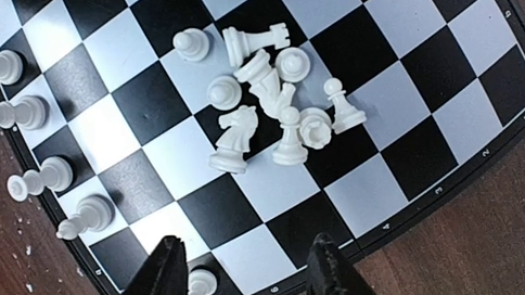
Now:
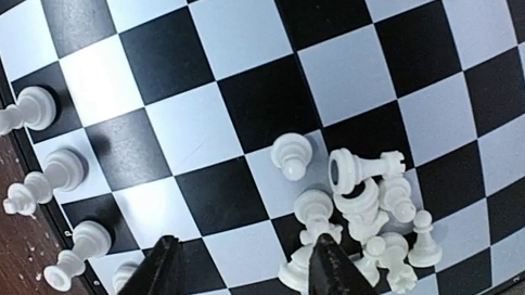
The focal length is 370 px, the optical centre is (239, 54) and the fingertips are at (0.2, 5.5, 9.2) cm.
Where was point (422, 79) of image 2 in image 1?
out of view
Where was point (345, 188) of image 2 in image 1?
[235, 59]
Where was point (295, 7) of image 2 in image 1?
out of view
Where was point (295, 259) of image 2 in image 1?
[221, 144]
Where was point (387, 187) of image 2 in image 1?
[282, 56]
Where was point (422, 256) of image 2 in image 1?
[342, 120]
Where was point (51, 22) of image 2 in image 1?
[15, 1]
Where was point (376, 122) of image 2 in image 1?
[259, 7]
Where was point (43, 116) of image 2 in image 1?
[12, 70]
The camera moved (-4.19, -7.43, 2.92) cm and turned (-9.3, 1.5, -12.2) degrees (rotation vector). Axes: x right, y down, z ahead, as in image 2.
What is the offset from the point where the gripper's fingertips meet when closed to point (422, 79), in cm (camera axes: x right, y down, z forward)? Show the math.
In image 1: out of view, so can't triangulate
Estimated depth ≈ 13.5 cm
Right of the camera ≈ 7.3 cm
Down from the camera ≈ 1.0 cm
Offset = (right, down, depth) - fingertips = (7.3, 1.0, 13.5) - (0.2, 5.5, 9.2) = (7.1, -4.5, 4.3) cm
Between the fingers? no
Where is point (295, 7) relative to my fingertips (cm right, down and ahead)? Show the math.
In image 1: out of view, so can't triangulate
Estimated depth ≈ 13.7 cm
Right of the camera = (x - centre x) · depth / focal length = (295 - 239) · 13.7 / 370 = 2.1 cm
Down from the camera = (y - centre y) · depth / focal length = (7 - 54) · 13.7 / 370 = -1.7 cm
Offset = (right, down, depth) - fingertips = (2.1, -1.7, 13.7) - (0.2, 5.5, 9.2) = (1.9, -7.2, 4.5) cm
Between the fingers? no
